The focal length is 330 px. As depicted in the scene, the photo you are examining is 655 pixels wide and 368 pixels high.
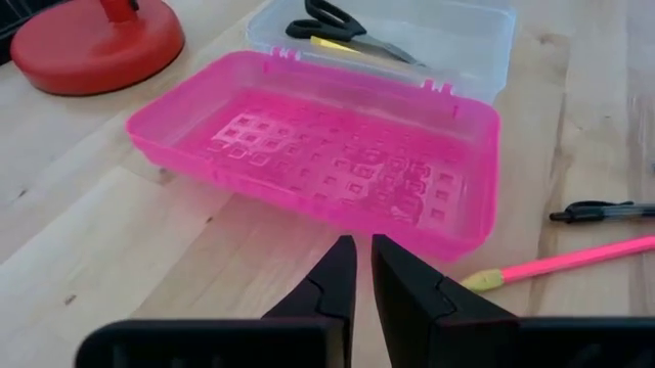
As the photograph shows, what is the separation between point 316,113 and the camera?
0.269 m

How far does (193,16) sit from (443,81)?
29.5cm

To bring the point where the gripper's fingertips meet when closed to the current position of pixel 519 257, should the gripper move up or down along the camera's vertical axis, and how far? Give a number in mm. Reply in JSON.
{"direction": "down", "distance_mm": 22}

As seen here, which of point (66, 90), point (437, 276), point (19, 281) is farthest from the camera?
point (66, 90)

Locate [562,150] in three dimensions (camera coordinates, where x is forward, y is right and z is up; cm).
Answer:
(24.2, 17.1, 2.7)

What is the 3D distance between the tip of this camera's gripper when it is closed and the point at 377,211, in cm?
10.4

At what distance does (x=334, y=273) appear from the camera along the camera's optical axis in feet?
0.254

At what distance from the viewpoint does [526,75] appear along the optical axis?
29.7 centimetres

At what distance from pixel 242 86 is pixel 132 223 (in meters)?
0.143

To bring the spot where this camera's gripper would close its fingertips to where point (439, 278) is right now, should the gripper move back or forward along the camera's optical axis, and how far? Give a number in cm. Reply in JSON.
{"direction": "back", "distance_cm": 3.5}

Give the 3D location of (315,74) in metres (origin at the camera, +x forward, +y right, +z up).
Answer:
(0.273, -0.012, 0.094)

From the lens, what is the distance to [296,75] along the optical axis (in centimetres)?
27.8

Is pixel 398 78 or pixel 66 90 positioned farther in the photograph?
pixel 66 90

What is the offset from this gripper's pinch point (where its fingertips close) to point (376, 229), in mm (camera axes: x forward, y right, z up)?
(67, 14, -3)

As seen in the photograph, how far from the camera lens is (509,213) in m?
0.211

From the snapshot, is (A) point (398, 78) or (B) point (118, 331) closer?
(B) point (118, 331)

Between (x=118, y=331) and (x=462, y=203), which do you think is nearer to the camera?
(x=118, y=331)

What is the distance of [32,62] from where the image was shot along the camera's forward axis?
0.283 meters

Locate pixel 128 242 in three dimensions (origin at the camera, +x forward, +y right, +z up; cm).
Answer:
(20.7, -12.7, -3.4)

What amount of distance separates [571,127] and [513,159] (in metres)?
0.065

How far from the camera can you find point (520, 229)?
205mm

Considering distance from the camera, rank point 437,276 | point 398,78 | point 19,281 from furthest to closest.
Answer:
point 398,78 > point 19,281 > point 437,276

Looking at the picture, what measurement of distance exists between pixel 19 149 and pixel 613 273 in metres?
0.417

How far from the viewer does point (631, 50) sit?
0.315m

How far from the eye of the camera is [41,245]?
0.677ft

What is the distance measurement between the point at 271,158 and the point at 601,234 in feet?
0.716

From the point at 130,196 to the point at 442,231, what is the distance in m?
0.209
